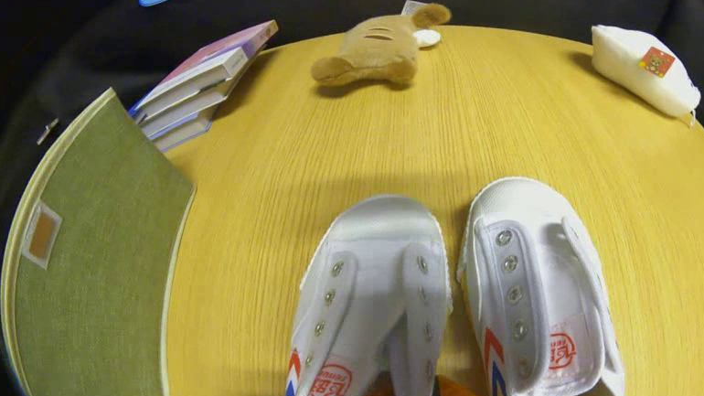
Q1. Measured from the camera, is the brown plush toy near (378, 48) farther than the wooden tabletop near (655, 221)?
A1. Yes.

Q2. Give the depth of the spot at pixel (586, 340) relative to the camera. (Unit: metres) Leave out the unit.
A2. 0.087

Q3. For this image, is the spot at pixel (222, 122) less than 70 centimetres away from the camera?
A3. Yes.

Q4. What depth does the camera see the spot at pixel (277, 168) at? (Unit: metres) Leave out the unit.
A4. 0.298

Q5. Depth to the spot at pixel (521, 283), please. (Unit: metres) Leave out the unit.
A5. 0.121

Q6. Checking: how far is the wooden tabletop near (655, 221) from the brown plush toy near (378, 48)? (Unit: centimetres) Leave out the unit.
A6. 34.5

